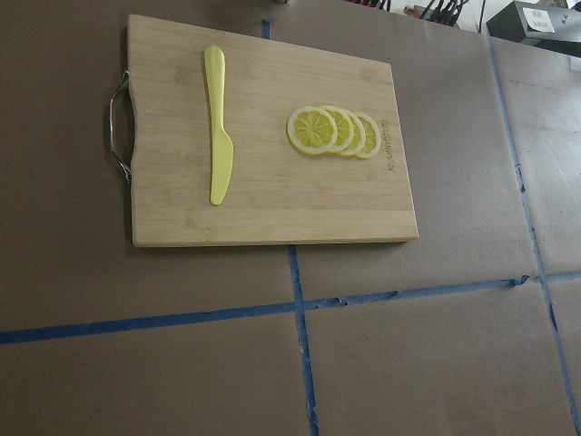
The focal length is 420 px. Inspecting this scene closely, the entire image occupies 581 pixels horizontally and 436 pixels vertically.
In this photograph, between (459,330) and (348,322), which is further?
(459,330)

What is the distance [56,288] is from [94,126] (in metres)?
0.157

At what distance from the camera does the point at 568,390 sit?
1.925 feet

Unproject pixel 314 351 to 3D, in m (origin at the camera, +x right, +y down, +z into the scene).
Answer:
(0.025, 0.139, 0.448)

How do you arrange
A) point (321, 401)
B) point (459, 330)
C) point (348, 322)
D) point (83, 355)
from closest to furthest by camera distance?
point (83, 355) → point (321, 401) → point (348, 322) → point (459, 330)

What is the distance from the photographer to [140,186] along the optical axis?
0.399m

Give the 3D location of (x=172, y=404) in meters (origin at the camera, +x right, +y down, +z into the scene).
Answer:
(-0.107, 0.166, 0.381)

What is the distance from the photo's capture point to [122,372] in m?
0.371

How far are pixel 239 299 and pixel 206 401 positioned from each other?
0.326 feet

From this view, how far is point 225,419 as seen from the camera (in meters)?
0.397

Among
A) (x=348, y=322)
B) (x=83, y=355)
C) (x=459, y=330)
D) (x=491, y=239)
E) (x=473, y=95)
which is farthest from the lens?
(x=473, y=95)

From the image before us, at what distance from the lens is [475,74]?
665 mm

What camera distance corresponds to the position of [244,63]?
0.478 m

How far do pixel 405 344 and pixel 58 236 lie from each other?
0.385 metres

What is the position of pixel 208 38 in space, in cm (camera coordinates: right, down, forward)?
(-9.1, -20.1, 46.7)

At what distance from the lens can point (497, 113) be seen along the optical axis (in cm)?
66.4

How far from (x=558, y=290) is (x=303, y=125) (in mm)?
460

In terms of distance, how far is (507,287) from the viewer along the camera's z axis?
0.585 metres

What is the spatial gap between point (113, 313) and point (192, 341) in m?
0.075

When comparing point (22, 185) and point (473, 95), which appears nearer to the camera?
point (22, 185)

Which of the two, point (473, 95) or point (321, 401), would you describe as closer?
point (321, 401)

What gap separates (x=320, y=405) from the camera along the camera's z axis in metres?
0.437

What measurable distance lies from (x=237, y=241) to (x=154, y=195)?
9.1 cm
